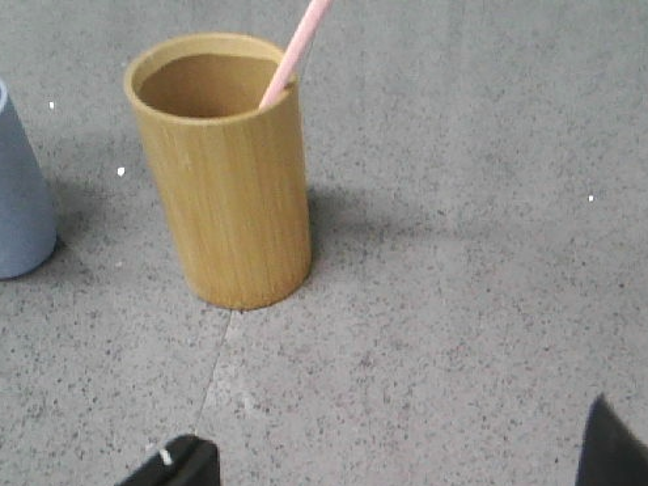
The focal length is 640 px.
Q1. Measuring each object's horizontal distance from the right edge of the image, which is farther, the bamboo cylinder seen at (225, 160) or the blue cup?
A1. The blue cup

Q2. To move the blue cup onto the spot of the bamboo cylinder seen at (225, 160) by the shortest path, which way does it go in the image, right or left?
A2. Right

